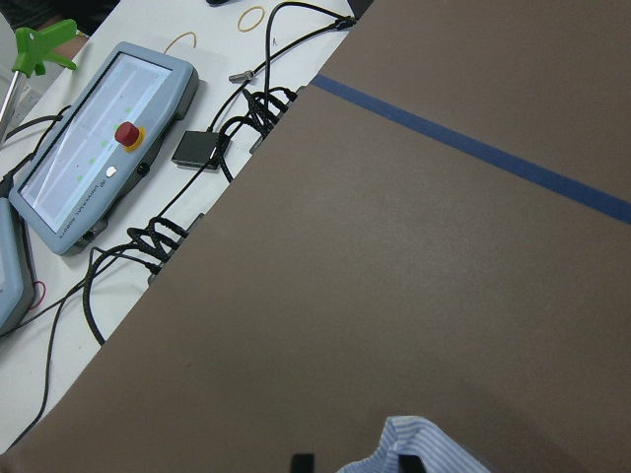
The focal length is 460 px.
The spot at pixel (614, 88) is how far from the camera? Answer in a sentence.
It's about 0.245 metres away.
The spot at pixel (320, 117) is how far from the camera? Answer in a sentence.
It's about 0.339 metres away.
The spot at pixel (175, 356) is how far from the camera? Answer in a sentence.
It's about 0.310 metres away.
